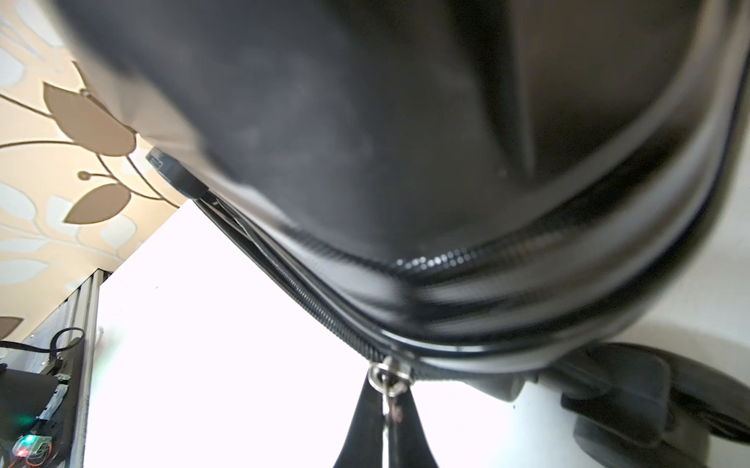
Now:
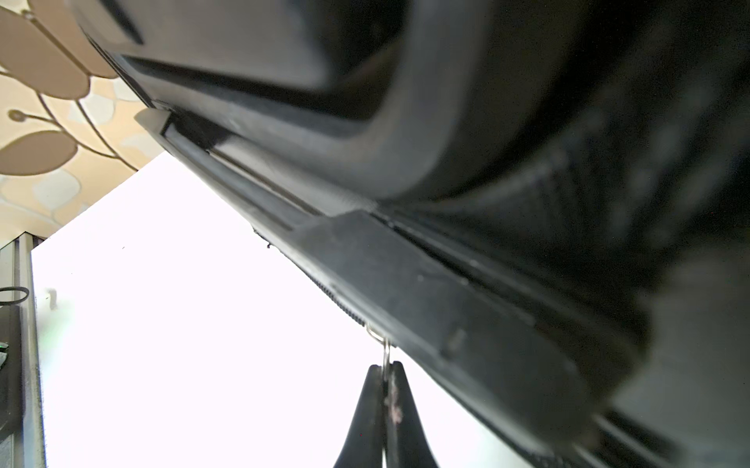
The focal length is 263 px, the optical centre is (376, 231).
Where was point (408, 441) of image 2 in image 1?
on the gripper
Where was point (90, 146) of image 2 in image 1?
[140, 192]
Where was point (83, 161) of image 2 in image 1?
[136, 205]
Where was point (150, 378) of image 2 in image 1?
[157, 424]
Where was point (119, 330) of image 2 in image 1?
[143, 372]
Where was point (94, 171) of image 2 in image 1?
[145, 212]
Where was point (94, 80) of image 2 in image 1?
[138, 136]
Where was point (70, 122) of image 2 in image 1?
[124, 175]
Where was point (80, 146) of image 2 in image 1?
[133, 194]
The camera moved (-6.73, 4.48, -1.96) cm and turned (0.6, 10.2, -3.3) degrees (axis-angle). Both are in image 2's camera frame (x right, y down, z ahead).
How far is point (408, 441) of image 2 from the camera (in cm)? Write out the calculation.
Match in image 1: it moves with the camera, so can't triangulate
Depth: about 6.5 cm
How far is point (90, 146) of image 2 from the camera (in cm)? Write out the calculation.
Match in image 1: (140, 192)
Lens distortion: small
Without the rotation = (140, 192) rotated by (-0.6, -10.2, 3.3) degrees = (42, 169)
Parallax in x = 42 - 90 = -48 px
Pixels from centre = 42 - 376 = -334 px
Depth = (focal length * move right - pixels from centre * move ahead) / parallax = (263 * (-6.73) - (-334) * (-1.96)) / (-48) = (-1769.99 - 654.64) / (-48) = -2424.63 / (-48) = 50.5 cm
